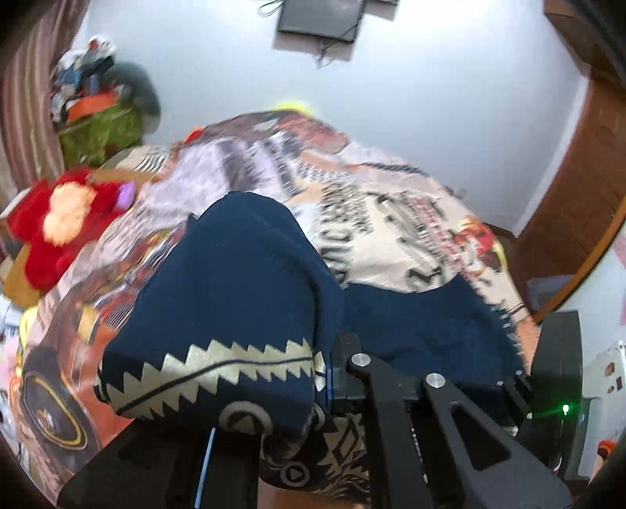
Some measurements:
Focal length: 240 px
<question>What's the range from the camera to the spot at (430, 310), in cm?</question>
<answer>Estimated at 26.0 centimetres.</answer>
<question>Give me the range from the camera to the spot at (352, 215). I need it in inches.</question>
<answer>That's 14.3 inches.</answer>
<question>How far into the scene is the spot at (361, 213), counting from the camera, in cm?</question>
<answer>37.1 centimetres or so.</answer>
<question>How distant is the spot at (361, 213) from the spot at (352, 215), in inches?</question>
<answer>Approximately 0.7 inches.</answer>
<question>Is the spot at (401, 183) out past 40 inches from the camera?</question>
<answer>nope</answer>
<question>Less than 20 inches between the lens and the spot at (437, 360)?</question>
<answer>yep</answer>
